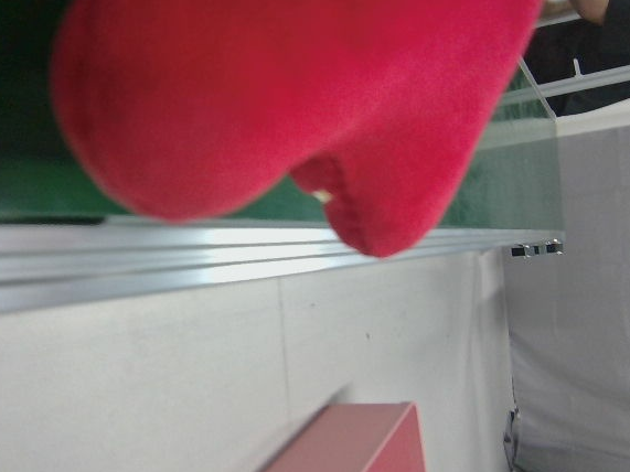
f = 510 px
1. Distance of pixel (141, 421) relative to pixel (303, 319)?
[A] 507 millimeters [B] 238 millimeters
B
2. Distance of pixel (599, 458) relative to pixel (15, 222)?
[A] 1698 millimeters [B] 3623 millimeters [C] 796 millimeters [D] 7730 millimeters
A
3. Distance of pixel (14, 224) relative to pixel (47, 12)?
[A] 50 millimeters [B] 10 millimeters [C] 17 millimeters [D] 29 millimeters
A
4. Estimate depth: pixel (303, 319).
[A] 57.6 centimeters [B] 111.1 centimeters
A
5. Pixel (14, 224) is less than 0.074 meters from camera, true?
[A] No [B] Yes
A
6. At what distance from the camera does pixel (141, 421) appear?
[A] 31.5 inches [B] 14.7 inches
B
